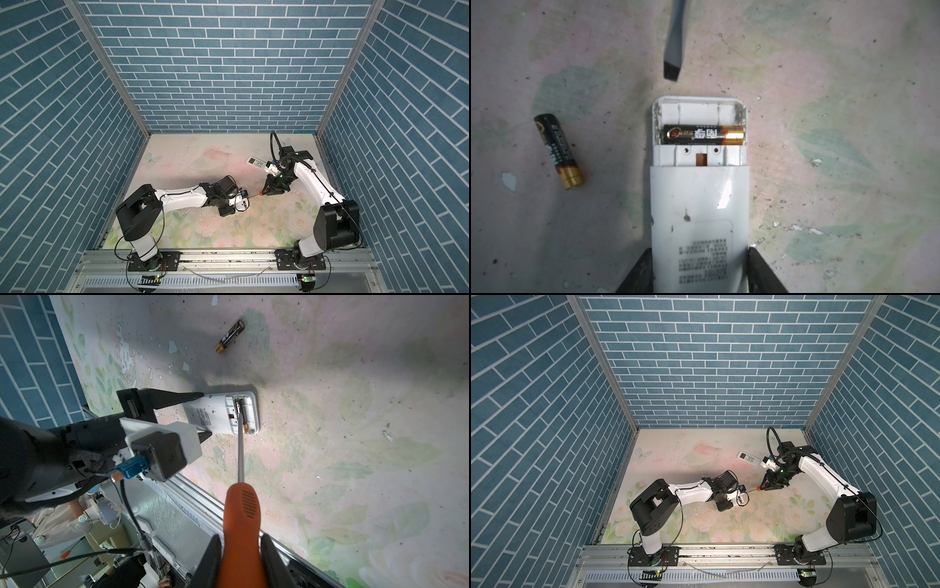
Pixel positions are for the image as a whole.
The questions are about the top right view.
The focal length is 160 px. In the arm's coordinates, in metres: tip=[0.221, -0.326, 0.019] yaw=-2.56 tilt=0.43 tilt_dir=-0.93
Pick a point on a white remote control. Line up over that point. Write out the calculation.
White remote control: pixel (699, 203)
Spot straight below the gripper: (697, 255)
Gap right in the image ≈ 0.001 m
Gap up in the image ≈ 0.031 m
Image right, in the arm's axes = (cos(yaw), sin(yaw)) = (cos(-2.56), sin(-2.56)) = (-0.836, -0.549)
Image up, in the arm's axes = (-sin(yaw), cos(yaw)) = (0.549, -0.836)
Move = gap right × image right + gap up × image up = 0.001 × (-0.836, -0.549) + 0.031 × (0.549, -0.836) = (0.016, -0.026) m
Target = tip + move = (0.221, -0.326) + (0.016, -0.026) = (0.237, -0.352) m
Length of the move = √(0.016² + (-0.026)²) = 0.031 m
Lined up to begin with (within 0.02 m)? 0.031 ≥ 0.02, so no
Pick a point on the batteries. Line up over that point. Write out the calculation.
Batteries: pixel (703, 134)
Spot straight below the gripper: (697, 255)
Gap right in the image ≈ 0.003 m
Gap up in the image ≈ 0.064 m
Image right, in the arm's axes = (cos(yaw), sin(yaw)) = (cos(-2.56), sin(-2.56)) = (-0.836, -0.549)
Image up, in the arm's axes = (-sin(yaw), cos(yaw)) = (0.549, -0.836)
Move = gap right × image right + gap up × image up = 0.003 × (-0.836, -0.549) + 0.064 × (0.549, -0.836) = (0.033, -0.055) m
Target = tip + move = (0.221, -0.326) + (0.033, -0.055) = (0.254, -0.381) m
Length of the move = √(0.033² + (-0.055)²) = 0.064 m
Lined up to begin with (within 0.02 m)? 0.064 ≥ 0.02, so no
